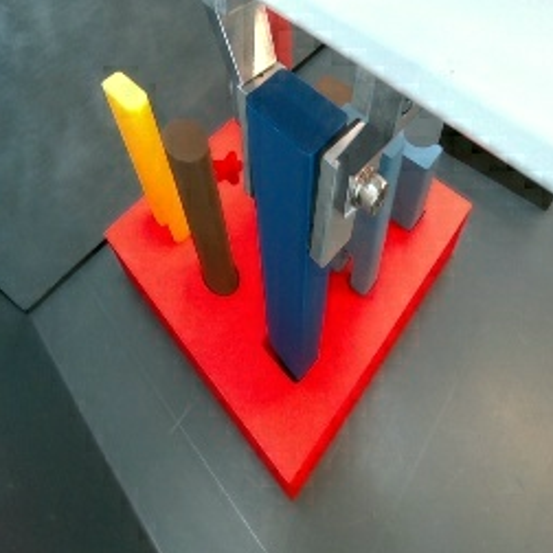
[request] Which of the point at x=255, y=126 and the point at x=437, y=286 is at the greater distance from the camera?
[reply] point at x=437, y=286
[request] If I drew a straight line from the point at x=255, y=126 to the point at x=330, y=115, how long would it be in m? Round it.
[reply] 0.03
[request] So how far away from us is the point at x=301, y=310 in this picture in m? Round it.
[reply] 0.18
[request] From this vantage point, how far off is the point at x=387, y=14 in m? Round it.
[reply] 0.07
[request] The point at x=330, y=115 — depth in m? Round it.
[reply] 0.13
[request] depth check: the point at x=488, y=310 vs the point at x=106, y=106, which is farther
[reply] point at x=106, y=106
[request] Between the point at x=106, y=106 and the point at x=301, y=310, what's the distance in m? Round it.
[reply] 0.30
